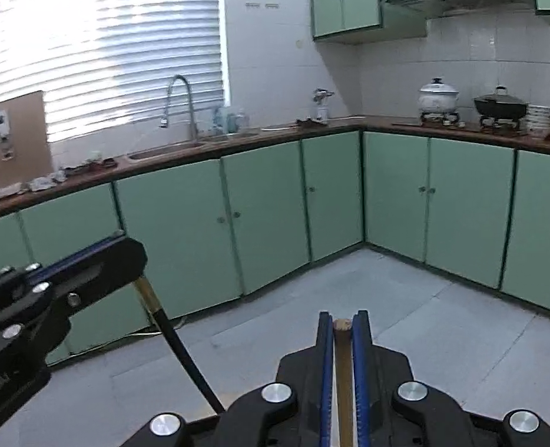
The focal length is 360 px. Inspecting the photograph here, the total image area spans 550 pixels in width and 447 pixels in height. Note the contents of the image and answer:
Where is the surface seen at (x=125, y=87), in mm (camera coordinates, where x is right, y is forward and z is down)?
(-836, 1752, -723)

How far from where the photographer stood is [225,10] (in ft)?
6.234

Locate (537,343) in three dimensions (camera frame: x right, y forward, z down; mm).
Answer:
(1056, 1137, 502)

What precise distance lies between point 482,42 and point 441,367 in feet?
5.840

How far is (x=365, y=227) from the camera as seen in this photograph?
7.177 ft

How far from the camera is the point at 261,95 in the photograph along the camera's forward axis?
218.2 cm

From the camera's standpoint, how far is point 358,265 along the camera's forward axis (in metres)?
2.034

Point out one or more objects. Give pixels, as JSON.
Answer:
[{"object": "tan wooden chopstick", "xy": [345, 446]}]

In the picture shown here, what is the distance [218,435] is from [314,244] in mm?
1949

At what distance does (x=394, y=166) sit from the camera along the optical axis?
185.4 centimetres

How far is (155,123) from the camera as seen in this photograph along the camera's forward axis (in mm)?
1892

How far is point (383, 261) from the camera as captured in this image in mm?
2030

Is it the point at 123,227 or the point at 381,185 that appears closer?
the point at 123,227

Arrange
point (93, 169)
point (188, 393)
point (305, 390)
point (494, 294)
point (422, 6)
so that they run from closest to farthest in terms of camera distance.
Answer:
point (305, 390) < point (188, 393) < point (93, 169) < point (494, 294) < point (422, 6)

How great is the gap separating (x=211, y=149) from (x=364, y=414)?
1.526 metres

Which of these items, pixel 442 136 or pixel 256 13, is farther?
pixel 256 13

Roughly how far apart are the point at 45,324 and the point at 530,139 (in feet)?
5.285

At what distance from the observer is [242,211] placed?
1.666 metres
